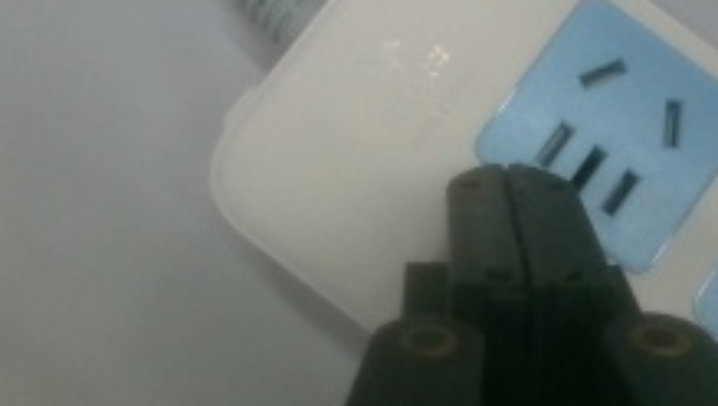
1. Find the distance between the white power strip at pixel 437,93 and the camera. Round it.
11 cm.
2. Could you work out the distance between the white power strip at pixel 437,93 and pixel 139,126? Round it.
6 cm.
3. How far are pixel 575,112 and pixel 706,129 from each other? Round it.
2 cm.
